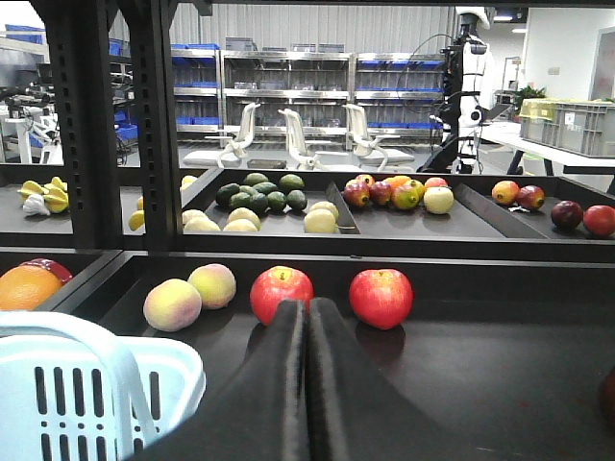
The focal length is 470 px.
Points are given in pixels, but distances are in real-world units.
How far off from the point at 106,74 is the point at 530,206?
1162 mm

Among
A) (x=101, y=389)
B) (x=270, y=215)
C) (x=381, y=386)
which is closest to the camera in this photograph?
(x=381, y=386)

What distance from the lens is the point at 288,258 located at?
32.32 inches

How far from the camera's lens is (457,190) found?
1551 millimetres

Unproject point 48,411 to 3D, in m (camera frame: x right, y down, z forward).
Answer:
(-0.216, 0.166, 0.407)

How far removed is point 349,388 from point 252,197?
4.074 feet

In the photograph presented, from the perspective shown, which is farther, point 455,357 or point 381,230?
point 381,230

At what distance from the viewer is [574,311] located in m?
0.80

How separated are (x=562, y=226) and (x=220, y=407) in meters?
1.34

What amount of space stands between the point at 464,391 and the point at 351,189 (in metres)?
0.85

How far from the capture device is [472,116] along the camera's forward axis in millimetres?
2182

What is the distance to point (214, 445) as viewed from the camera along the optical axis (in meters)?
0.06

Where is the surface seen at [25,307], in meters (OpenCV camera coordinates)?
(-0.394, 0.131, 0.679)

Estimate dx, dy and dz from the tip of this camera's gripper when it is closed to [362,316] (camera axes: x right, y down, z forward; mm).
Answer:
(87, 123, 597)

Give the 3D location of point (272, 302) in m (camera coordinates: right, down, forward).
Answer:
(-0.047, 0.126, 0.687)

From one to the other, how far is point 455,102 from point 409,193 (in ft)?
3.65

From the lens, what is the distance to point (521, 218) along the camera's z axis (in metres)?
1.34

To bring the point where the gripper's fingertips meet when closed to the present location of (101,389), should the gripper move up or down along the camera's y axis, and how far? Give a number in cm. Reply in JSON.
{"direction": "down", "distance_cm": 11.7}

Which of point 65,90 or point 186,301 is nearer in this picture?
point 186,301

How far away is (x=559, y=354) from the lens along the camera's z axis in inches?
26.37

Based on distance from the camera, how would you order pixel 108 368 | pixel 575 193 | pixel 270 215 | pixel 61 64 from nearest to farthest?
1. pixel 108 368
2. pixel 61 64
3. pixel 270 215
4. pixel 575 193

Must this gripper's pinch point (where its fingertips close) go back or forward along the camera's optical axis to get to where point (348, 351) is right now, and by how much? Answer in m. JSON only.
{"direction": "back", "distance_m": 0.030}

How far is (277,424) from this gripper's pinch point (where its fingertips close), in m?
0.05

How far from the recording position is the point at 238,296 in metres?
0.83

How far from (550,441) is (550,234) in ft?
2.65

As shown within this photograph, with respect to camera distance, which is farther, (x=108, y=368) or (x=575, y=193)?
(x=575, y=193)

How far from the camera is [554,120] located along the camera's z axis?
228.9 centimetres
